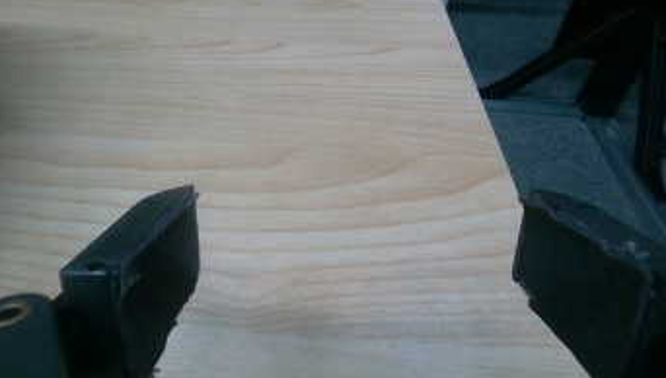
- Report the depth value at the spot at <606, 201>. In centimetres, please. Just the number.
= 101.0
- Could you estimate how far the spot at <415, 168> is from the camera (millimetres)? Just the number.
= 184
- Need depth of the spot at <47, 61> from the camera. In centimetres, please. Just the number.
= 23.0
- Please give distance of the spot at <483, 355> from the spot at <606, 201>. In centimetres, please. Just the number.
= 106.5
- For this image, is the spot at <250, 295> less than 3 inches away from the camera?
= No.
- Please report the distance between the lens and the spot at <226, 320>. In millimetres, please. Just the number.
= 128
